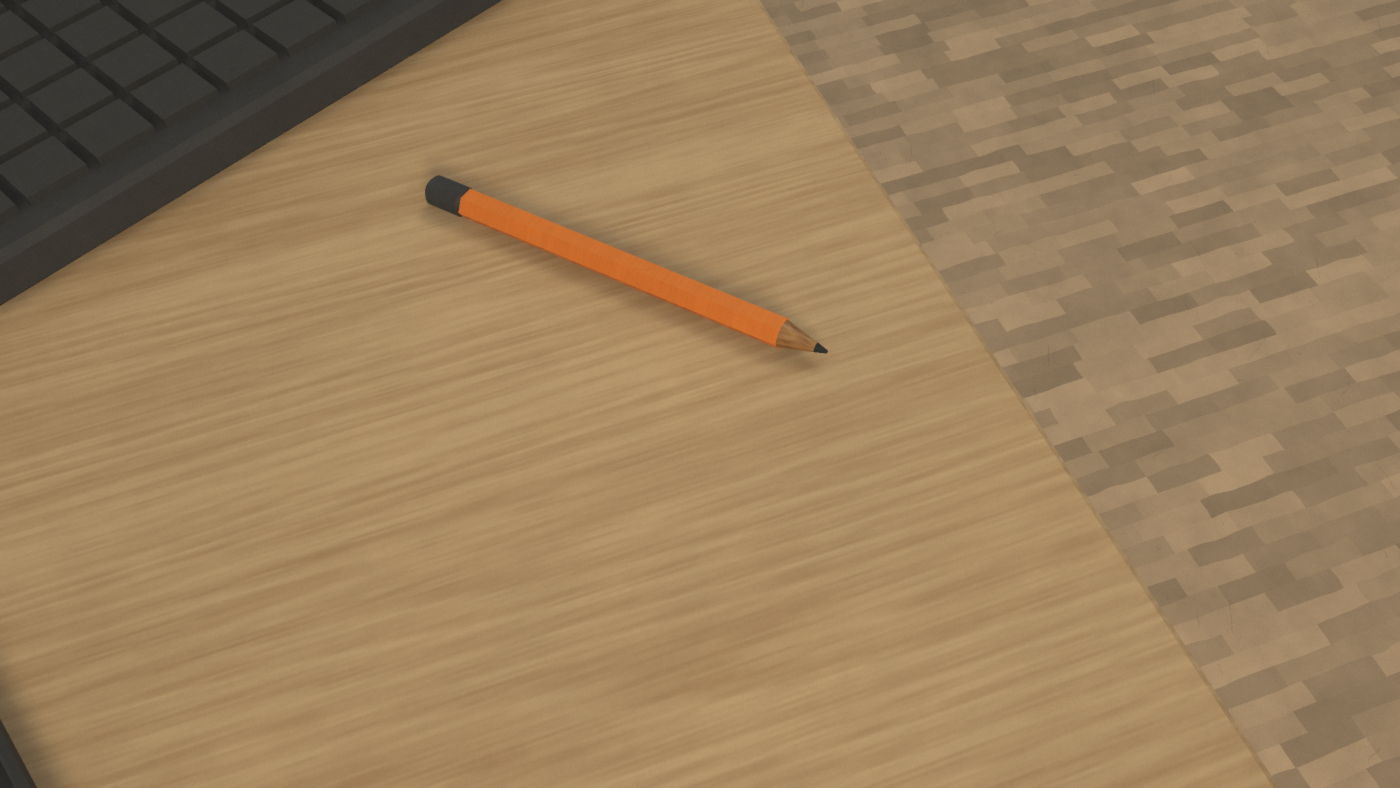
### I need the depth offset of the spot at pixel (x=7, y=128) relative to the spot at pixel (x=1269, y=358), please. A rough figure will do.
-0.73 m

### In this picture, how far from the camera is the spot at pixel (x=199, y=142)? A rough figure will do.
0.34 m

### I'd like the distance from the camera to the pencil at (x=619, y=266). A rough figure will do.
0.31 m

